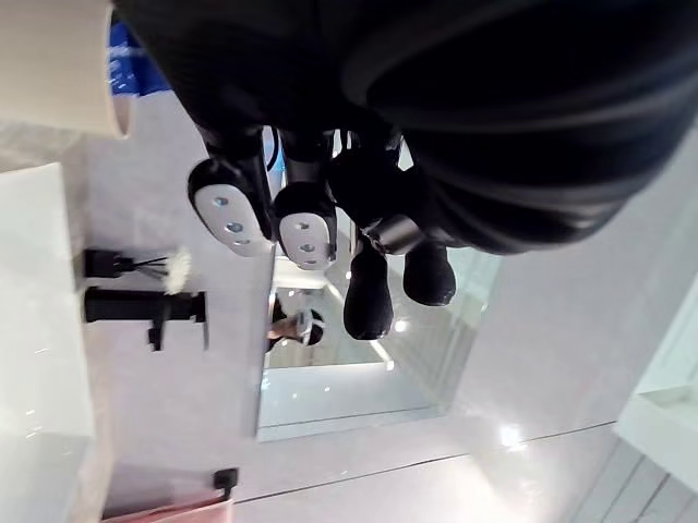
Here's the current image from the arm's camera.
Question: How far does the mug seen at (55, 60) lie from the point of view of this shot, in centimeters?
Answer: 16.5 centimetres.

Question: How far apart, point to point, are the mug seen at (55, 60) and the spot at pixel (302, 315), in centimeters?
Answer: 56.4 centimetres.

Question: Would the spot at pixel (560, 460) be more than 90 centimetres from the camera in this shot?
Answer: Yes.

